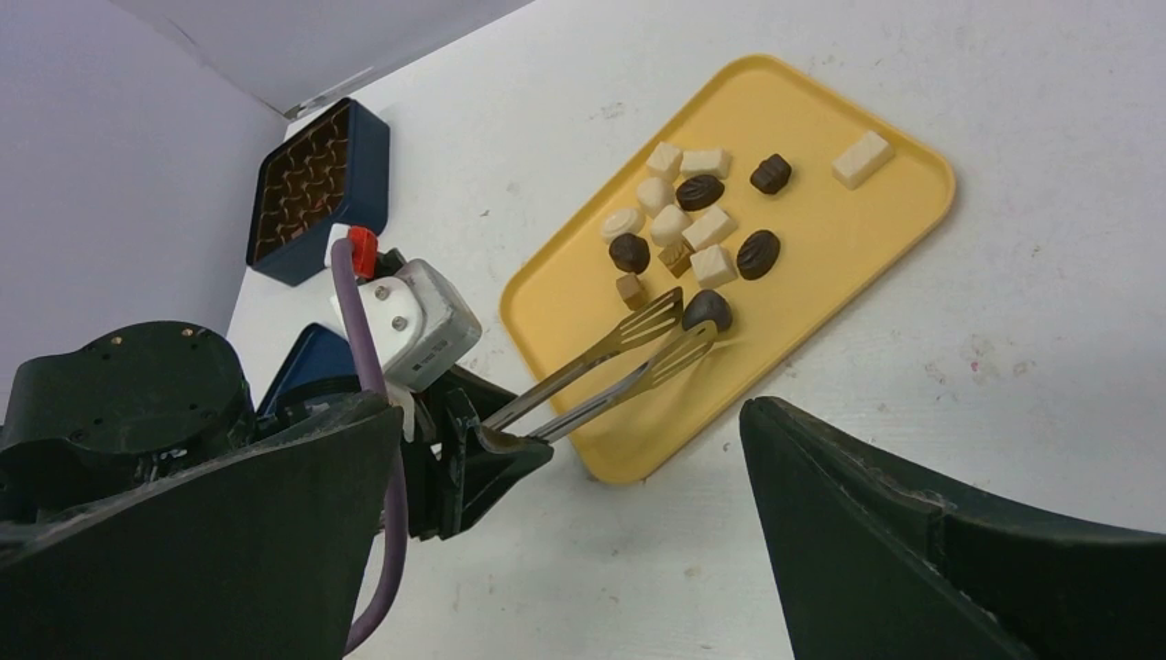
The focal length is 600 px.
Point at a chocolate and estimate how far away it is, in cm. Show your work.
Pixel: (701, 189)
Opposite edges: (678, 203), (721, 181)
Apparent span = sqrt((721 - 678)**2 + (203 - 181)**2) = 48 px
True span ~ 3.5 cm
Depth = focal length * true span / apparent span = 600 * 3.5 / 48 = 43.8 cm
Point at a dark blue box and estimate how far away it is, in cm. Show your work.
Pixel: (322, 186)
Opposite edges: (246, 253), (388, 145)
Apparent span = sqrt((388 - 246)**2 + (253 - 145)**2) = 178 px
True span ~ 22.0 cm
Depth = focal length * true span / apparent span = 600 * 22.0 / 178 = 74.2 cm
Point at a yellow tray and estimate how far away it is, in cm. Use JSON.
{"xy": [763, 110], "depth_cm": 46.0}
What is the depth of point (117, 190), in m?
0.76
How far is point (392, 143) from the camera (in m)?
0.75
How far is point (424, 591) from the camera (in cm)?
48.0
